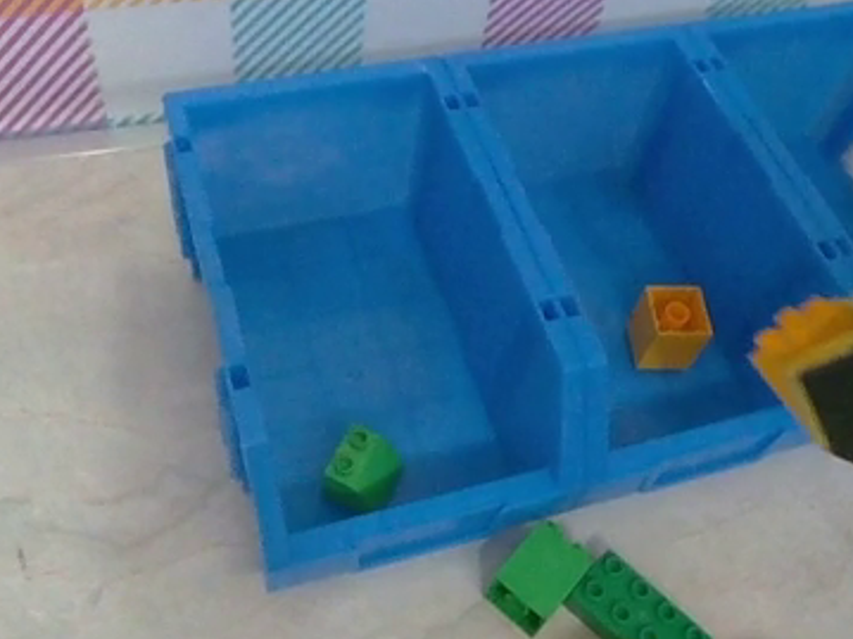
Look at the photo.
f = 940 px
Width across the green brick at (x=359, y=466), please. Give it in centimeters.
3.9

